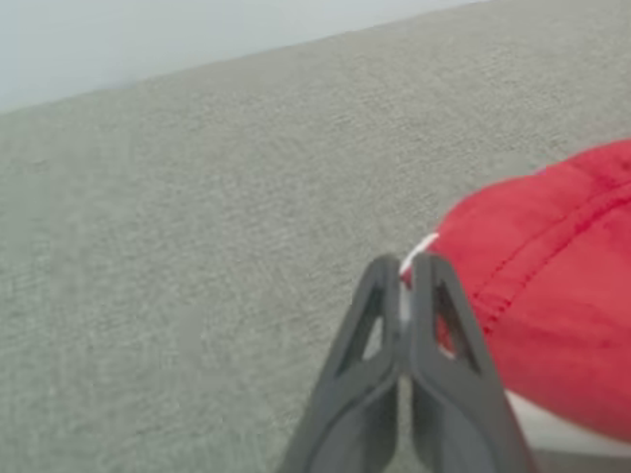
distance from camera to the point at x=148, y=205? -> About 220 millimeters.
What depth would a depth sensor at the camera report for the point at x=161, y=50? -> About 478 millimeters.
Between the point at x=167, y=28 and the point at x=463, y=65, which is further from where the shot was taken? -> The point at x=167, y=28.
